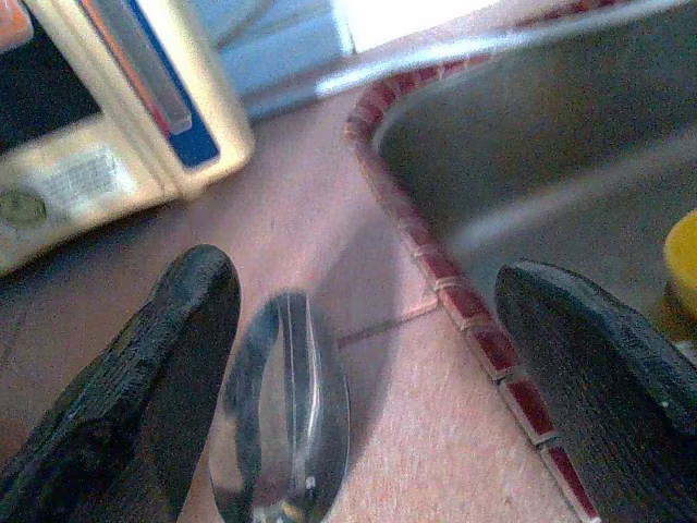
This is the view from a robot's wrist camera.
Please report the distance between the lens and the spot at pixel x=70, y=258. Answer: 229 mm.
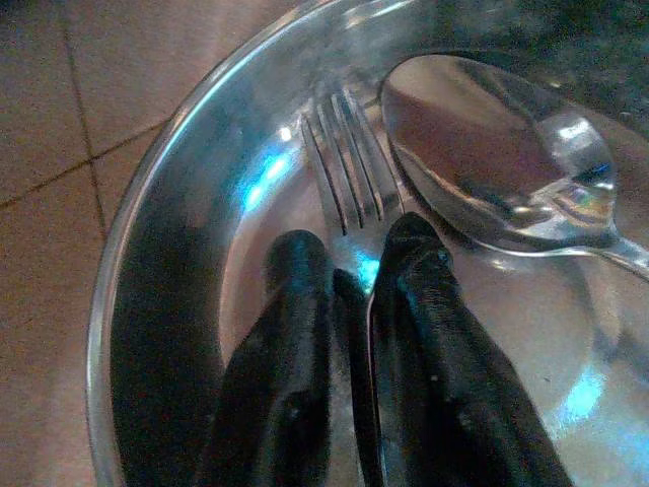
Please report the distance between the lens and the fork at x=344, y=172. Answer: 118 mm.
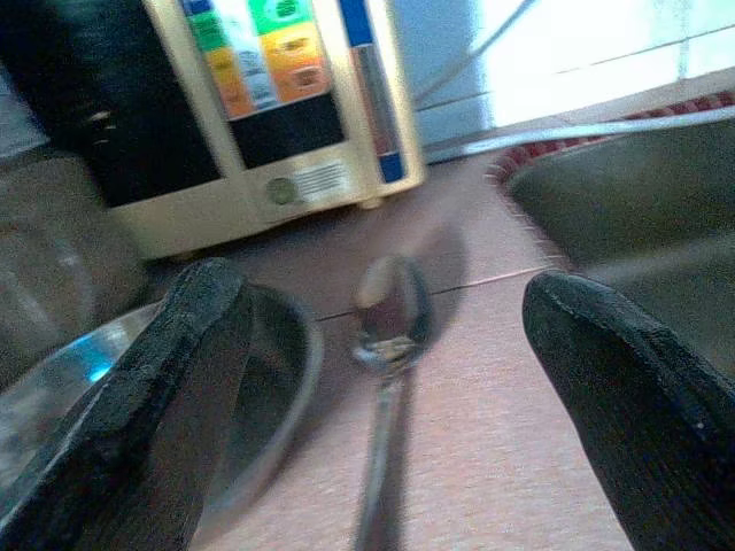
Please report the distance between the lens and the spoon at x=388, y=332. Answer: 209 mm.
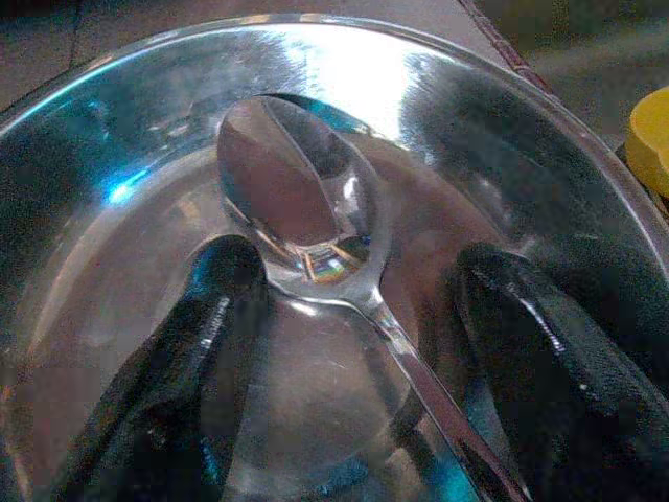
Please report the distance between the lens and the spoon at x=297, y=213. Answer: 110 mm.
